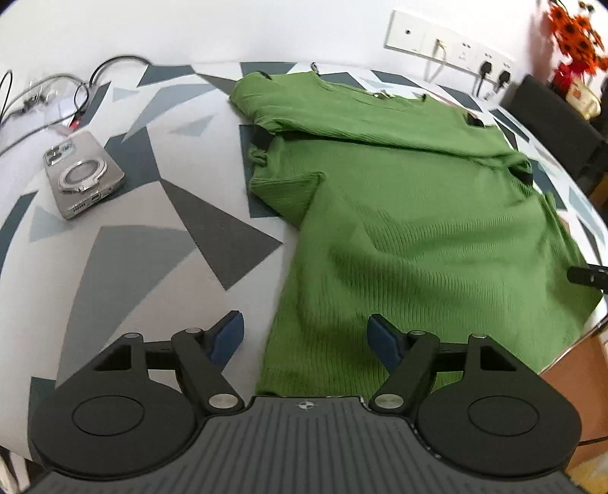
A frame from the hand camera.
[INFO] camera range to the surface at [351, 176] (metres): 0.250
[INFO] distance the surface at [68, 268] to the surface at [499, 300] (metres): 0.344
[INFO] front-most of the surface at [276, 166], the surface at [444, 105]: surface at [276, 166]
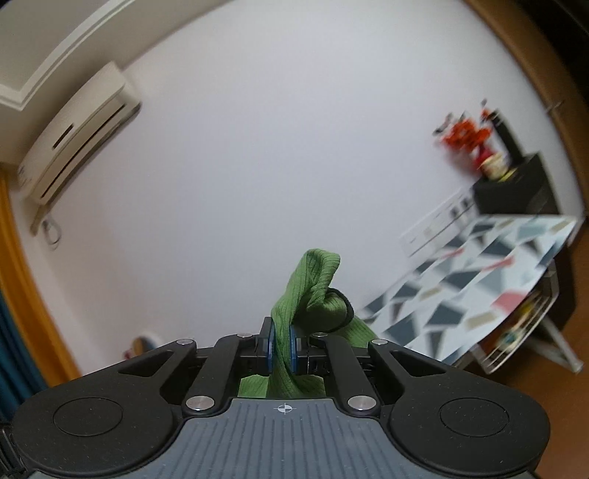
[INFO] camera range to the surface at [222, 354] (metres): 0.081
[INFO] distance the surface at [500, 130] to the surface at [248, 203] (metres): 1.400
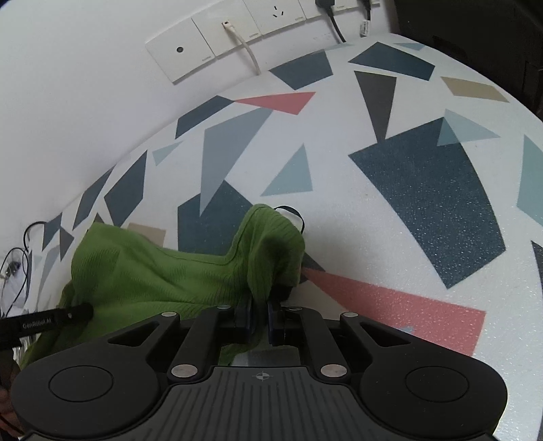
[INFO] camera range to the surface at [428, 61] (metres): 0.233
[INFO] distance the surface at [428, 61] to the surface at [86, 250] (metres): 0.496
